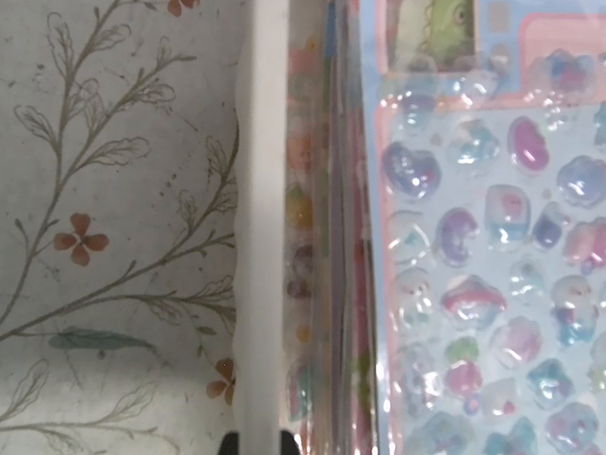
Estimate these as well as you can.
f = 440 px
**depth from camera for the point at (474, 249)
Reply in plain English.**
Looks like 114 millimetres.

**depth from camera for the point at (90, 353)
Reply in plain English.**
Looks like 127 millimetres.

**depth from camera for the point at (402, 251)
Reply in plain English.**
Looks like 108 millimetres.

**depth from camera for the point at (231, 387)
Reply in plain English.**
Looks like 140 millimetres.

